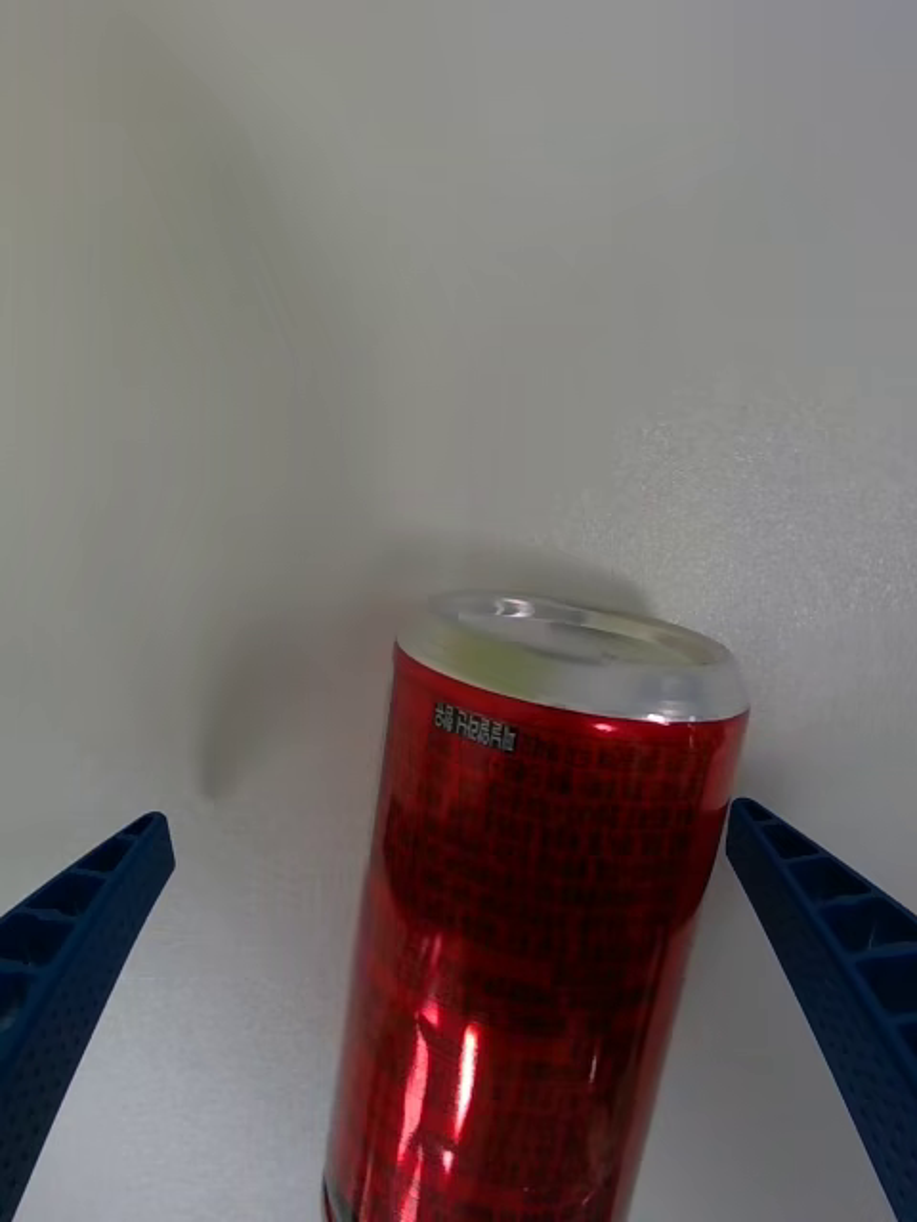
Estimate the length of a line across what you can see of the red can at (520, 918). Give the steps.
Actual size ≈ 4.8 cm
Opposite edges: (363, 897), (690, 941)
Size in the image = √((690 − 363)² + (941 − 897)²) = 330 px
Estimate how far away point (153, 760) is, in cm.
14.7
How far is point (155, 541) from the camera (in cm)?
14.0
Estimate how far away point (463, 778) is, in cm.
9.6
